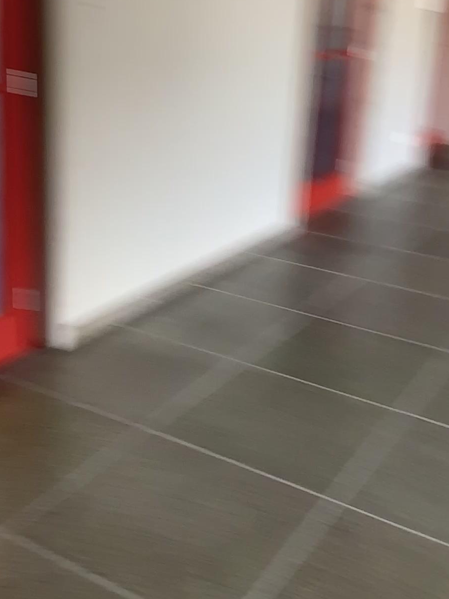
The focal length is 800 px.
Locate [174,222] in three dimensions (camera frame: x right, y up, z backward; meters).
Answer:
(-0.25, 0.39, -4.10)

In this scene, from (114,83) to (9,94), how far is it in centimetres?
63

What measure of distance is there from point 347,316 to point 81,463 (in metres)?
1.77

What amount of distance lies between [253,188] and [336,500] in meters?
2.75

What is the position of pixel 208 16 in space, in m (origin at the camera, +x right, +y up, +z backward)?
(-0.08, 1.44, -3.97)

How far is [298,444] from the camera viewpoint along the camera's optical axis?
2.79 m

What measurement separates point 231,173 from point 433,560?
2761mm

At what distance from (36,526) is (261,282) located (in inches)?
90.8

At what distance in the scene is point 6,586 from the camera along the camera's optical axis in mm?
2047

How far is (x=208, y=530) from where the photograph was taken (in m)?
2.32

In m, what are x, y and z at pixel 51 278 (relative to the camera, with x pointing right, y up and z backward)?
(-0.72, 0.09, -3.33)

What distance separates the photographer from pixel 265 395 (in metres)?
3.10

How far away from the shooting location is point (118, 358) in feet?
10.9

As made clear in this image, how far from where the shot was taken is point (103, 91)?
3347 mm

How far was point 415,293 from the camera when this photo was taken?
168 inches

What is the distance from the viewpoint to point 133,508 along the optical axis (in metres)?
2.39

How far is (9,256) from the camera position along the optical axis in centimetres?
312
